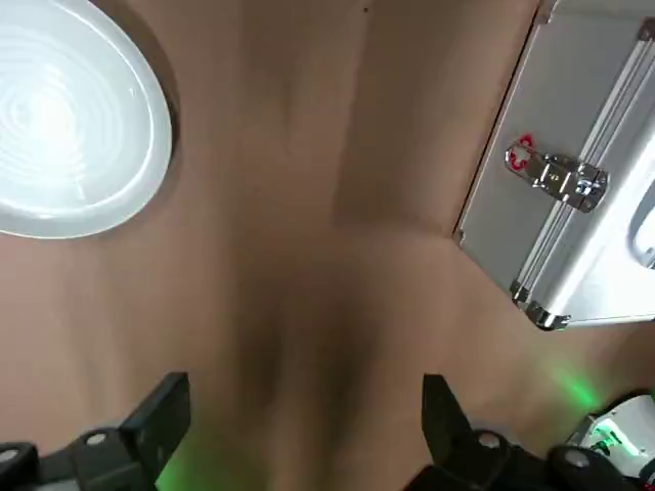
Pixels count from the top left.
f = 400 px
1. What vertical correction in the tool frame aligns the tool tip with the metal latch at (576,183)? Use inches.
3.3 inches up
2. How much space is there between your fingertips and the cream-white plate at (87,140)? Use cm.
26.1 centimetres
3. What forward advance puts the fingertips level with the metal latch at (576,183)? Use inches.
6.2 inches
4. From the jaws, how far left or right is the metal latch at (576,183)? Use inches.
7.6 inches right
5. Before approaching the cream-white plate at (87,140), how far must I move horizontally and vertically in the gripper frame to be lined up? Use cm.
17.7 centimetres left, then 11.5 centimetres up
